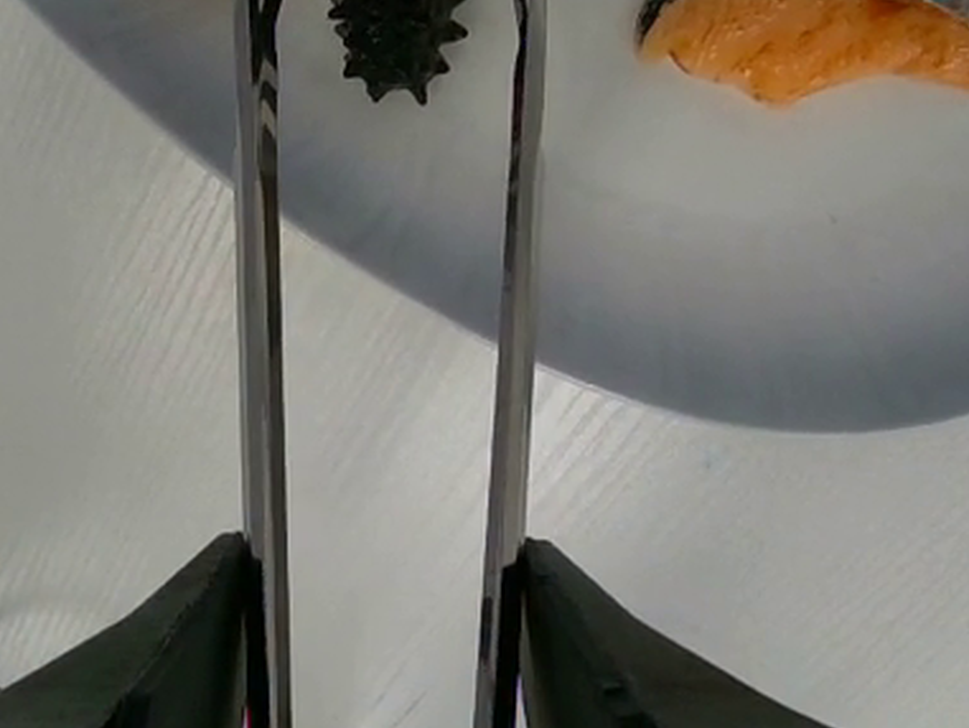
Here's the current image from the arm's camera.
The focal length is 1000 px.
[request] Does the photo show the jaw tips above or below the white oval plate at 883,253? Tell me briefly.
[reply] The jaw tips appear below the white oval plate at 883,253 in the photo.
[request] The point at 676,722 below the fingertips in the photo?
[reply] Yes.
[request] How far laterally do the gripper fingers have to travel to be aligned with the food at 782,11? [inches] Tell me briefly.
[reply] Maybe 3.1 in right.
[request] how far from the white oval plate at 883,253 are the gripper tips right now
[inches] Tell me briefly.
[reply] 5.8 in from the fingertips.
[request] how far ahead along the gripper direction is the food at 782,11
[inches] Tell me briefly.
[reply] Approx. 4.5 in.
